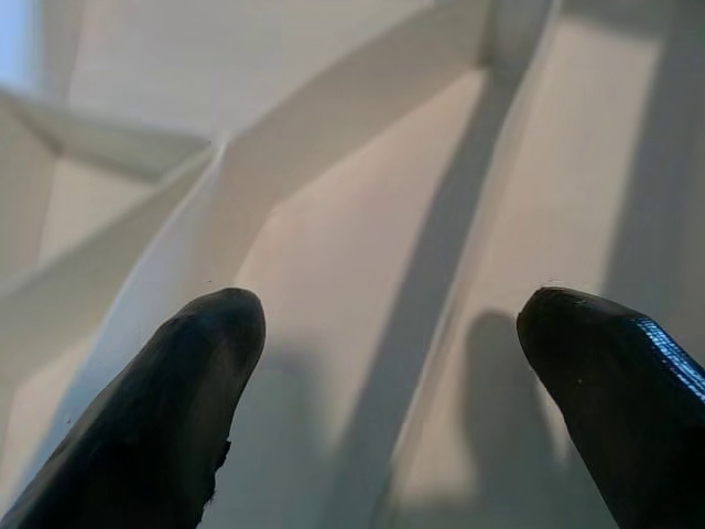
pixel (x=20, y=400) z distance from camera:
116 mm
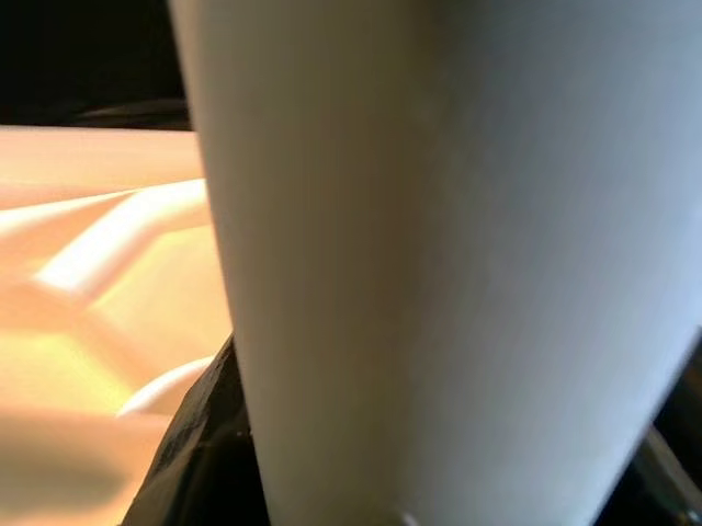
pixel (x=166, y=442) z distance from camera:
63 mm
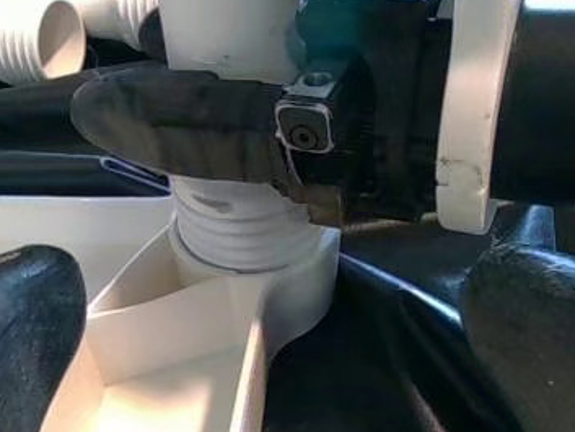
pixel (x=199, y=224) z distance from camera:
192 mm
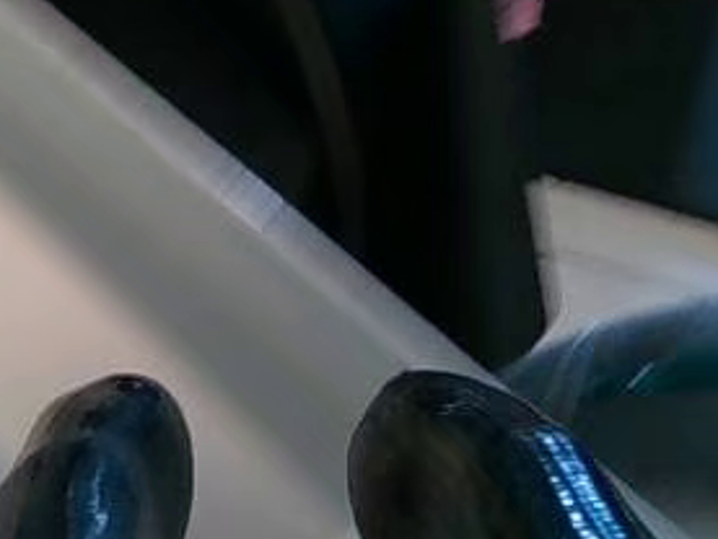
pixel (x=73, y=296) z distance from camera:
156 mm
